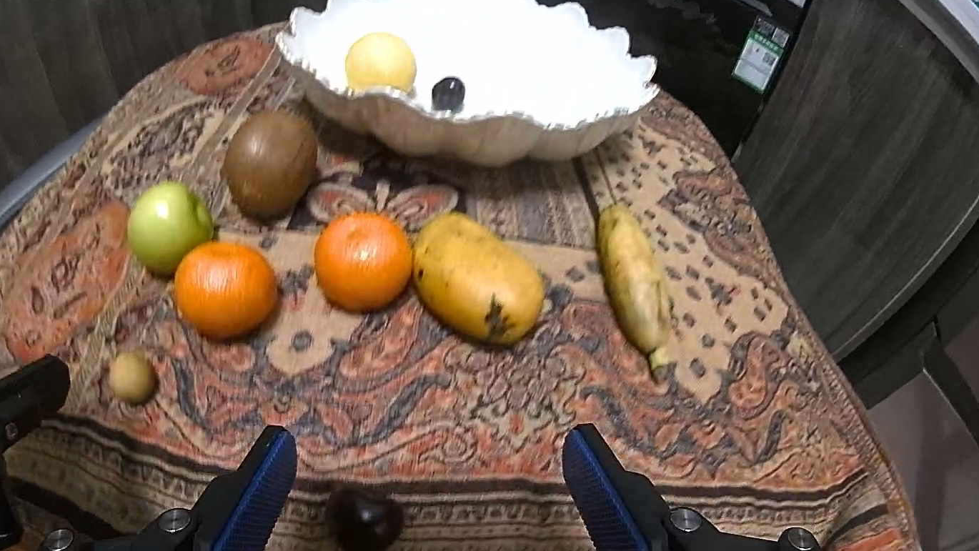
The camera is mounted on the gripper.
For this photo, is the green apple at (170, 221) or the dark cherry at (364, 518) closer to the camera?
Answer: The dark cherry
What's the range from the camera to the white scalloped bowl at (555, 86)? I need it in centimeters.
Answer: 33.4 centimeters
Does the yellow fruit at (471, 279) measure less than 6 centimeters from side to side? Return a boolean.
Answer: True
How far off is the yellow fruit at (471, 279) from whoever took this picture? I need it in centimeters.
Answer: 18.3 centimeters
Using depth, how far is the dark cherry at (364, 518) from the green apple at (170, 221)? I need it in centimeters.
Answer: 16.6 centimeters
